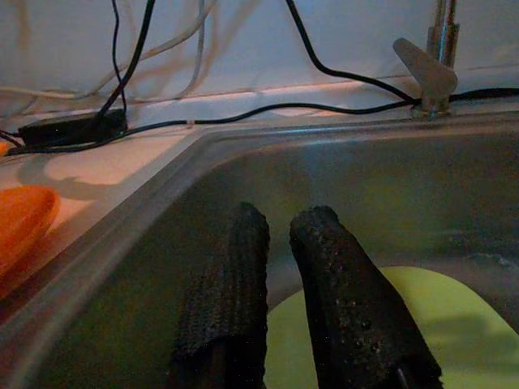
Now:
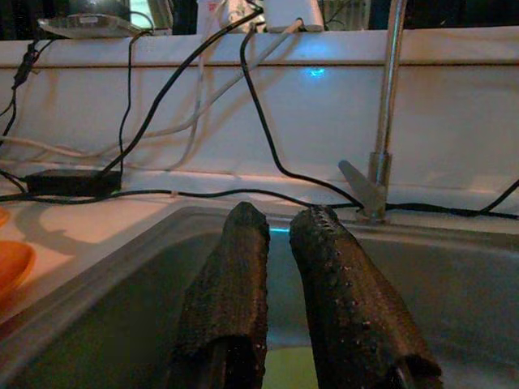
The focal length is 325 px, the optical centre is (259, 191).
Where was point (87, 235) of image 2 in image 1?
[101, 178]
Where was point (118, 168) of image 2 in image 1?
[121, 106]
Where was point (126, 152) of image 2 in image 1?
[125, 80]
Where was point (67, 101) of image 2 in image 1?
[43, 32]
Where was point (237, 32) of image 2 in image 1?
out of view
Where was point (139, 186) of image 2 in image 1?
[147, 122]
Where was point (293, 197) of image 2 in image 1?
[330, 105]
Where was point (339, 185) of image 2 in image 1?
[388, 81]
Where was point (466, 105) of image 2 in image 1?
out of view
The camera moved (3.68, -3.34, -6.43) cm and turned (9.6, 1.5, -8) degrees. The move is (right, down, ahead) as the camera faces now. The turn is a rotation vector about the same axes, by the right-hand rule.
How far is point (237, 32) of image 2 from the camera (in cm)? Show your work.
In image 1: out of view, so can't triangulate
Depth ≈ 44.1 cm
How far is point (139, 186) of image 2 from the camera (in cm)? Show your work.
In image 1: (147, 122)
Lens distortion: small
Corrected for the turn = (147, 122) rotated by (-9.6, -1.5, 8) degrees = (147, 162)
Disparity in y = 162 - 186 = -24 px
Pixels from centre = 162 - 191 = -29 px
Depth = (focal length · move down - pixels from centre · move ahead) / disparity = (325 · (-3.34) - (-29) · (-6.43)) / (-24) = (-1085.5 - 186.47) / (-24) = -1271.97 / (-24) = 53.0 cm
